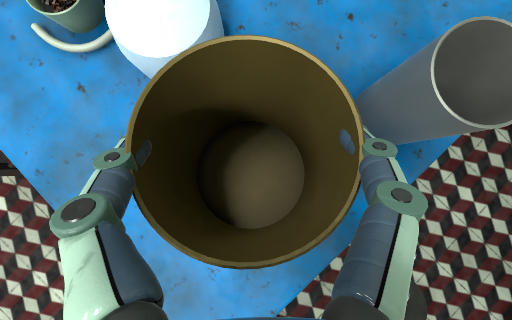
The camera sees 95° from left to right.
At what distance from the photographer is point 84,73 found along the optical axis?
0.244 m

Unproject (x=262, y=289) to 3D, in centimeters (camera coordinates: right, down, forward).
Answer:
(0.7, 13.1, 23.7)

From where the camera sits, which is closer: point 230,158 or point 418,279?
point 230,158

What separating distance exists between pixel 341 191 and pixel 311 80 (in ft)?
0.147

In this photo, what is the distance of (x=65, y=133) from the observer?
0.241 meters

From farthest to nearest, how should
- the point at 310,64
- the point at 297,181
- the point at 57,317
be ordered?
the point at 57,317 > the point at 297,181 > the point at 310,64

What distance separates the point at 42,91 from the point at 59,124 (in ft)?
0.128

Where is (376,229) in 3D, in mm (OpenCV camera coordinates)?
(26, 15, 51)

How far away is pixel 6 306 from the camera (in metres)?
0.969

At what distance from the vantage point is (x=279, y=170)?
0.165 metres

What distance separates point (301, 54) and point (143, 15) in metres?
0.166

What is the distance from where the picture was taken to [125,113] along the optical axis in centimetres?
24.3

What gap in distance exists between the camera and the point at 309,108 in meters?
0.112

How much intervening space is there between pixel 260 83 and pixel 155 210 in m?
0.075

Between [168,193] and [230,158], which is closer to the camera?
[168,193]

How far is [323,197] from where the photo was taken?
10.3cm

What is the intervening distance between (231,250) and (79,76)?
0.867ft

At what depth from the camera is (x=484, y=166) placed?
1.011 m

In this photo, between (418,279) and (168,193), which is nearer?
(168,193)

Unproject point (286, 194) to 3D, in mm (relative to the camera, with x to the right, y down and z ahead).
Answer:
(21, 24, 162)

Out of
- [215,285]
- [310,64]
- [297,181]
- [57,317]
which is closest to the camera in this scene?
[310,64]

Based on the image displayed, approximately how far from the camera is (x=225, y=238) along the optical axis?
0.108m

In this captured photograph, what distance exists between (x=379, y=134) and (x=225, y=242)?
17.7 cm
